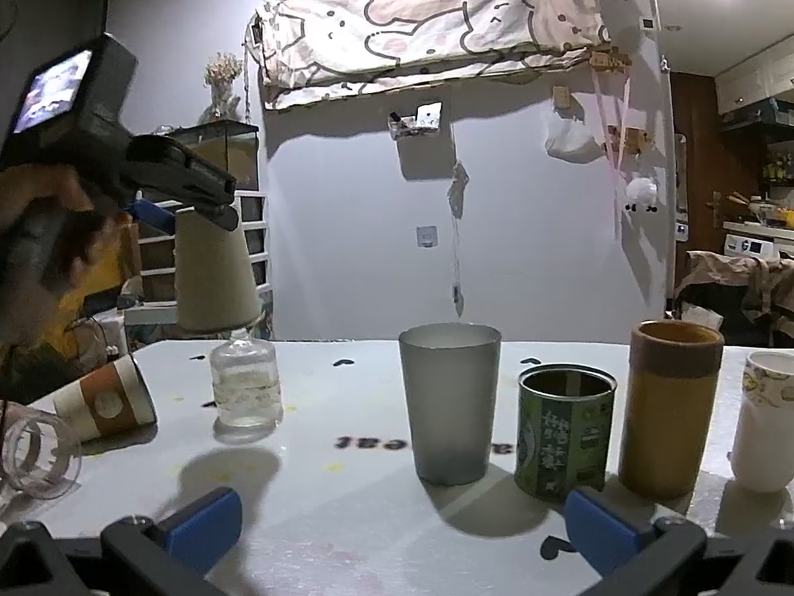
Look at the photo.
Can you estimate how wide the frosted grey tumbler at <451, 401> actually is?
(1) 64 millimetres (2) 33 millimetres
(1) 64 millimetres
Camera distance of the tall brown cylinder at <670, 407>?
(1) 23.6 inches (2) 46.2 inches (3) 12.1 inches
(3) 12.1 inches
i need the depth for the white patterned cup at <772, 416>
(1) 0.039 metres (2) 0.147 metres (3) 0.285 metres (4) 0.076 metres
(3) 0.285 metres
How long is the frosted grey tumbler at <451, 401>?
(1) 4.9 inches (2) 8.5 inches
(1) 4.9 inches
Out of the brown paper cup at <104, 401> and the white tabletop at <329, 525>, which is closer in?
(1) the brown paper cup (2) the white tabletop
(2) the white tabletop
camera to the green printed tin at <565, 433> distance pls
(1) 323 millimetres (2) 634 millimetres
(1) 323 millimetres
